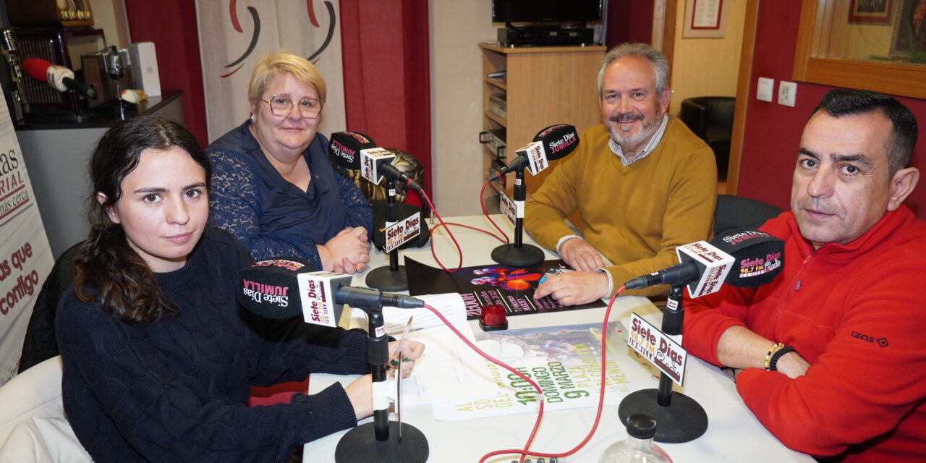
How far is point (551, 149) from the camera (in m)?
1.82
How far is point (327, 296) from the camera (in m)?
0.94
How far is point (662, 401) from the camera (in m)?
1.14
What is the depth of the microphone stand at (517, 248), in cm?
189.1
